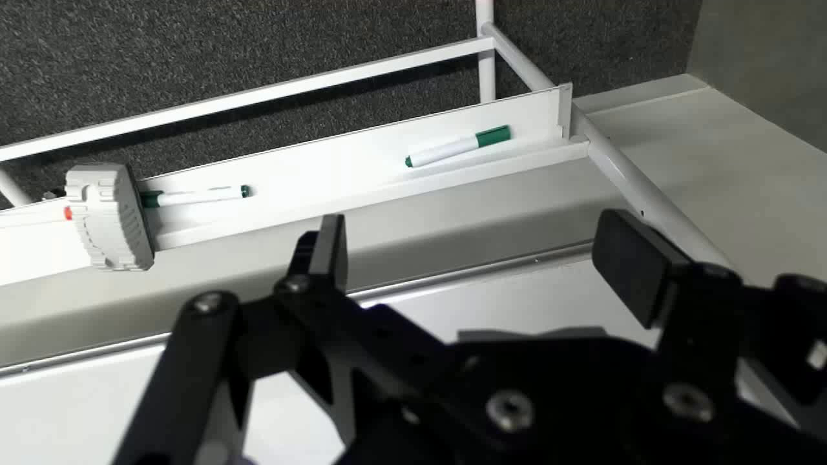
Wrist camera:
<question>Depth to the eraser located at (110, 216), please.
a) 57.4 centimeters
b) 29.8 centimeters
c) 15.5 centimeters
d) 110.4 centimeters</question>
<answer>a</answer>
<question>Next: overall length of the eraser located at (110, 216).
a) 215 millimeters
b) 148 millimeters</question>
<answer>b</answer>
